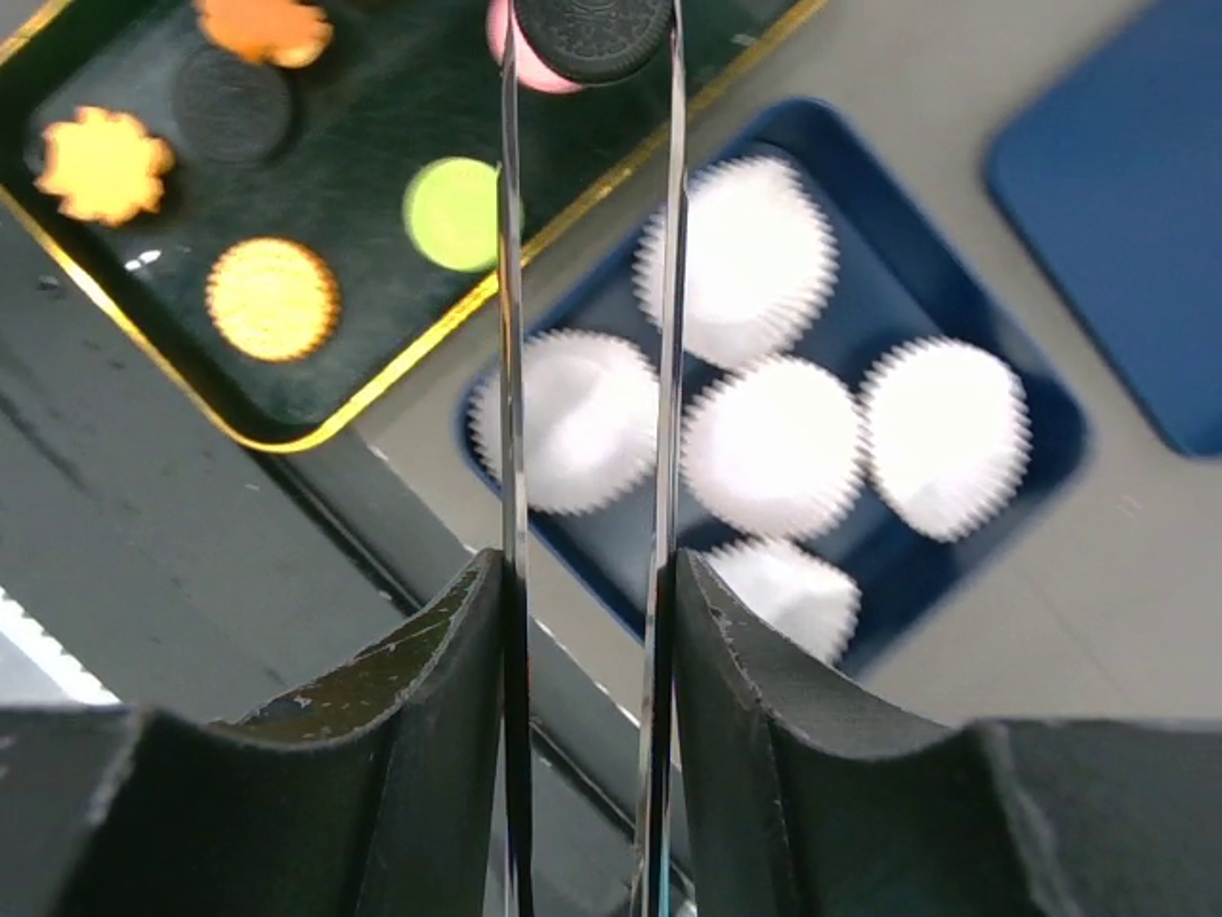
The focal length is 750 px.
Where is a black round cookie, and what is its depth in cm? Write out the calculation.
Position in the image: (231, 104)
Edges: (175, 90), (289, 129)
Size in pixels = √((289 − 175)² + (129 − 90)²) = 120 px
Actual size ≈ 4.5 cm
Depth = focal length × actual size / size in pixels = 750 × 4.5 / 120 = 28.1 cm
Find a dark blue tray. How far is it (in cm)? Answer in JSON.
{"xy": [905, 287], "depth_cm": 32.6}
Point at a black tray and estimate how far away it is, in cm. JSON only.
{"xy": [401, 96], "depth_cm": 30.4}
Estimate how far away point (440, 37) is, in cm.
30.2
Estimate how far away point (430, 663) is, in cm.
8.8
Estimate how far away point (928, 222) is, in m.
0.270
